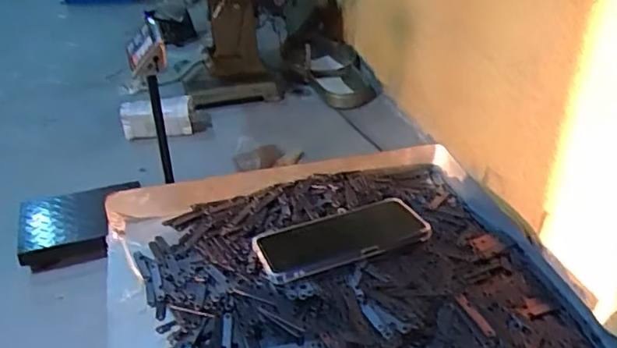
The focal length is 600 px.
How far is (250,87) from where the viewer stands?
2.759 m

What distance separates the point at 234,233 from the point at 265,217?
3.9 centimetres

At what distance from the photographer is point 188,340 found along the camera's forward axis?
51.5cm

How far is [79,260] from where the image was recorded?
180.2cm

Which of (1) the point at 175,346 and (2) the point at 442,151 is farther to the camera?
(2) the point at 442,151

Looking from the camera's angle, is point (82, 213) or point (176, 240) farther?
point (82, 213)

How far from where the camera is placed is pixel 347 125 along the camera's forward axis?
2.779 m

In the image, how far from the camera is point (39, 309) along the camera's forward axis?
5.748 feet

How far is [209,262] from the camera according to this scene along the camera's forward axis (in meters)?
0.596

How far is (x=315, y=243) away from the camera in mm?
584

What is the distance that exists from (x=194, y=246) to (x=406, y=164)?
0.910ft

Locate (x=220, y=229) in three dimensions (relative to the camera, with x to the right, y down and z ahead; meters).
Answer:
(-0.094, 0.059, 0.637)

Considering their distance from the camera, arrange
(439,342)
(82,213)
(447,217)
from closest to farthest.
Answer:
(439,342), (447,217), (82,213)

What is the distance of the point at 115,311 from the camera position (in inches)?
21.91

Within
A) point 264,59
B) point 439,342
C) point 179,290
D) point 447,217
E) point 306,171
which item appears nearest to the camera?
point 439,342

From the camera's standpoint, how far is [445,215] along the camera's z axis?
0.630 meters

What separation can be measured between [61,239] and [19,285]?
0.179 metres

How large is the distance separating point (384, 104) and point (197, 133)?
868 mm

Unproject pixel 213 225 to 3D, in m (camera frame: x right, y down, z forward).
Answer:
(-0.102, 0.055, 0.646)

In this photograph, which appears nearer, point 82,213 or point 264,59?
point 82,213

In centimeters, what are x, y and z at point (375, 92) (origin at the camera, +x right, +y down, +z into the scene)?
(31.3, -38.2, 281.3)

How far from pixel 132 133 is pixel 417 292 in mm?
2173

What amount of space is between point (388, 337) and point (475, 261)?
132mm
